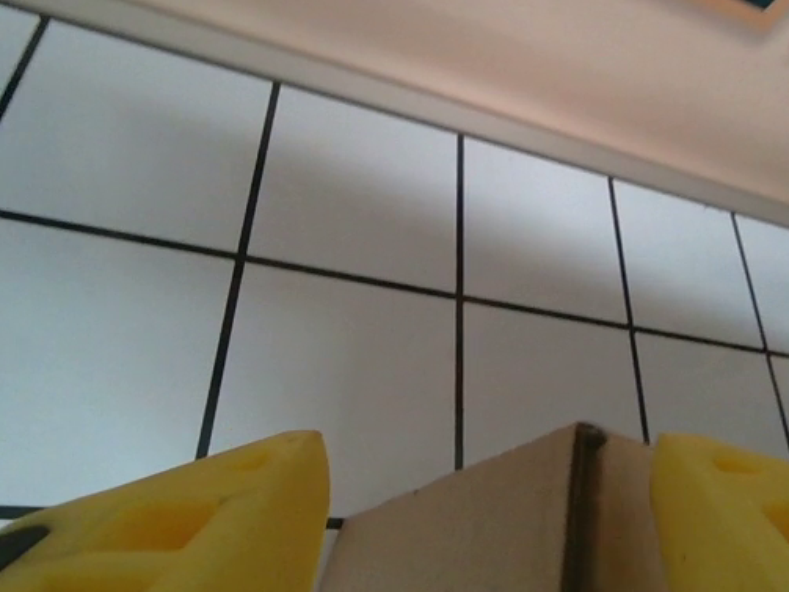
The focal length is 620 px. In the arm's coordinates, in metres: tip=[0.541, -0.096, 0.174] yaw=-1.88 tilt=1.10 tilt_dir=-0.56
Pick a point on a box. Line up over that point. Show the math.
Box: pixel (540, 511)
Going straight down, the gripper lands at: (283, 562)
Gap right in the image ~ 0.019 m
Gap up in the image ~ -0.002 m
Image right, in the arm's axes = (cos(yaw), sin(yaw)) = (cos(-1.88), sin(-1.88)) = (-0.304, -0.953)
Image up, in the arm's axes = (-sin(yaw), cos(yaw)) = (0.953, -0.304)
Move = gap right * image right + gap up * image up = 0.019 * (-0.304, -0.953) + (-0.002) * (0.953, -0.304) = (-0.008, -0.017) m
New position = tip + move = (0.541, -0.096) + (-0.008, -0.017) = (0.533, -0.113) m
Distance to move = sqrt((-0.008)**2 + (-0.017)**2) = 0.019 m
Already lined up (within 0.02 m)? 0.019 < 0.02, so yes
